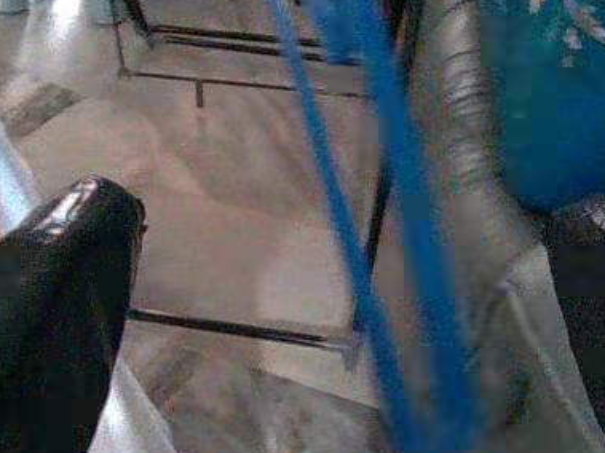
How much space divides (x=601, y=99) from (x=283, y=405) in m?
0.64

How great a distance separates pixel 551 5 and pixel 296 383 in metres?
0.65

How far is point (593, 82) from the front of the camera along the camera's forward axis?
16.51 inches

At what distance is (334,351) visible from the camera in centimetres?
98.4

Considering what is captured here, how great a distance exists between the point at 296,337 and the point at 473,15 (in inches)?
20.27

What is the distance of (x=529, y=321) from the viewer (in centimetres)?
39.8

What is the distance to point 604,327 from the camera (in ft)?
0.28

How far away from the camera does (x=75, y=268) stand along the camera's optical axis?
7.4 centimetres

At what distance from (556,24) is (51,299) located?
0.45 metres

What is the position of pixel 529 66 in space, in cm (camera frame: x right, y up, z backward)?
(17.6, 12.4, -49.6)

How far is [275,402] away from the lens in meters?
0.92

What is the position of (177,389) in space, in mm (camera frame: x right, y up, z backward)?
(-177, -232, -922)

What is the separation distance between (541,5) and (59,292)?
0.50 meters

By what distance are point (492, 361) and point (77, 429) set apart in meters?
0.41

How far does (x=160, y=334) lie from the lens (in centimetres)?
98.3

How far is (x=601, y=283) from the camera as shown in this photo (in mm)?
86

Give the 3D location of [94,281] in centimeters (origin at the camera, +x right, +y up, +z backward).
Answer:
(-2.5, -0.7, -7.9)

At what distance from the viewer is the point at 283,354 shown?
973mm
